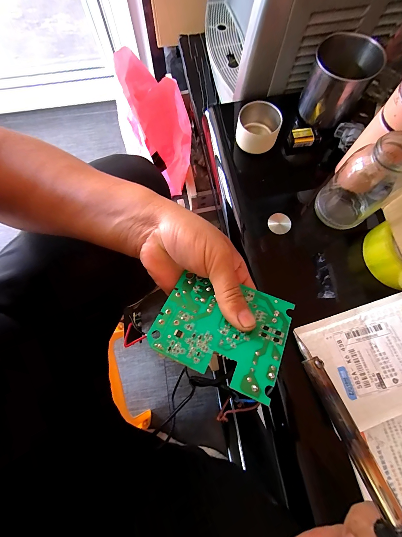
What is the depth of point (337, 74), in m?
0.334
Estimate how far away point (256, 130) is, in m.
0.359
